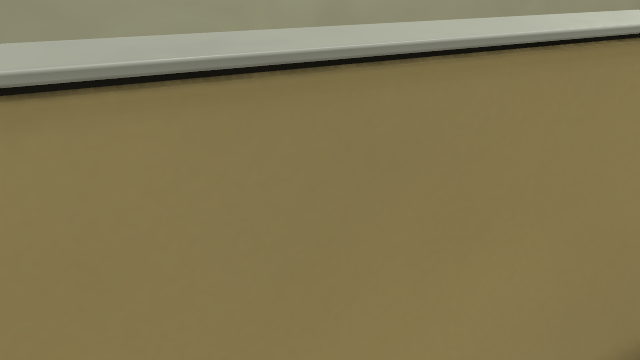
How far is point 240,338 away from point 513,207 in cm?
14.7

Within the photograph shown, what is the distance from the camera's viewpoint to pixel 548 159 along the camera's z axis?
29.1cm

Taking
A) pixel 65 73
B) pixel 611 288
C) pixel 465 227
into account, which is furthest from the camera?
pixel 611 288

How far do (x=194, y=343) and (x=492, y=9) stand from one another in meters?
1.993

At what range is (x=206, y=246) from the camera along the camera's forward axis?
0.680 feet

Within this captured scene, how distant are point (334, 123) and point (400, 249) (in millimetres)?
77

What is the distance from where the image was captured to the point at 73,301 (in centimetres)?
19.0

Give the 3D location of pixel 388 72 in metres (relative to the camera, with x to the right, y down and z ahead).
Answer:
(0.025, -0.038, 0.215)

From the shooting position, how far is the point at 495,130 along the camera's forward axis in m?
0.260

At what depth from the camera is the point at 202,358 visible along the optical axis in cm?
23.0

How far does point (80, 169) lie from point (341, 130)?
8.9cm

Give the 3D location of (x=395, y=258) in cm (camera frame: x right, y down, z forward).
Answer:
(3.3, 3.4, 26.4)

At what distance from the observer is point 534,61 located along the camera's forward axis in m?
0.253

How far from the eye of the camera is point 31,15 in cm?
130.7

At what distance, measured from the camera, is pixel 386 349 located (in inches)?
11.46

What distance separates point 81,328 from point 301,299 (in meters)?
0.085

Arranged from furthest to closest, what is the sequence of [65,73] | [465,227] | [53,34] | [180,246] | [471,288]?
[53,34] > [471,288] > [465,227] > [180,246] > [65,73]

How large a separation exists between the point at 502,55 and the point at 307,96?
90mm

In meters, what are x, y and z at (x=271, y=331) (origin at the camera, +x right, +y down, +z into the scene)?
(-0.020, 0.061, 0.243)

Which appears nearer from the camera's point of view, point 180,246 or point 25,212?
point 25,212

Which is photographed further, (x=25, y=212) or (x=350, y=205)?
(x=350, y=205)

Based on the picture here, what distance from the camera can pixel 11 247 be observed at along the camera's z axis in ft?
0.563
